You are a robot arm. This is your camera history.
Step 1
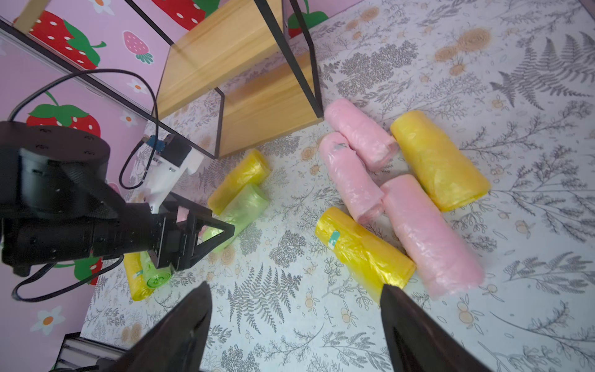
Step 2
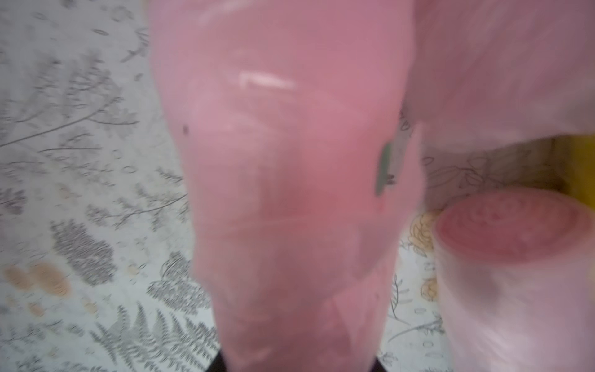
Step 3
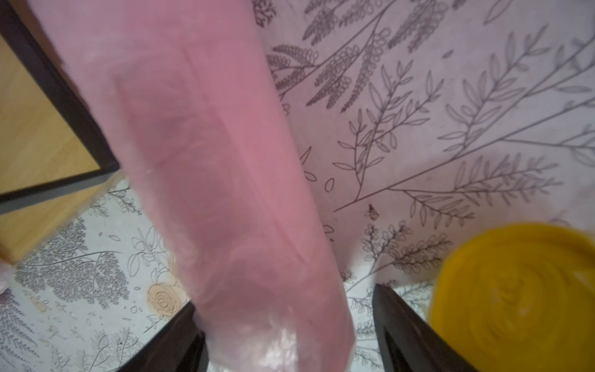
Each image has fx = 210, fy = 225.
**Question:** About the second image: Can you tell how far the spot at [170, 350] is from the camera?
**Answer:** ~20.3 cm

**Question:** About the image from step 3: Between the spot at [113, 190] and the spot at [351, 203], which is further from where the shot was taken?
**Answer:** the spot at [113, 190]

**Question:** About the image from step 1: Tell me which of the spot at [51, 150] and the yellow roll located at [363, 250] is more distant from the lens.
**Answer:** the yellow roll located at [363, 250]

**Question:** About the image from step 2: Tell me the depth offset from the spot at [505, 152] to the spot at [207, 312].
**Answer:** ~7.7 cm

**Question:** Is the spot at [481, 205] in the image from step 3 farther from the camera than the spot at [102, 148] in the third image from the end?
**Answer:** no

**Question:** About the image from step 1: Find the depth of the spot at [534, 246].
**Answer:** ~23.5 cm

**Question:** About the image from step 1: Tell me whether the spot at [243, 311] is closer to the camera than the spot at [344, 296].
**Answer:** no

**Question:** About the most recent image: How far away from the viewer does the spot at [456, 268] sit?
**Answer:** ~8.3 cm

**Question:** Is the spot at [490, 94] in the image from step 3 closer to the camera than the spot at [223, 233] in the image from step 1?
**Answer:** yes

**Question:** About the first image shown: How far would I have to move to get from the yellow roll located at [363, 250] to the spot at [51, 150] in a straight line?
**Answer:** ~32.5 cm

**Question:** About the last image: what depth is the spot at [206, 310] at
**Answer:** ~7.1 cm

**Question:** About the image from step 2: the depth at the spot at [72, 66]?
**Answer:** ~12.2 cm

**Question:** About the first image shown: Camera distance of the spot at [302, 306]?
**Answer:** ~32.8 cm

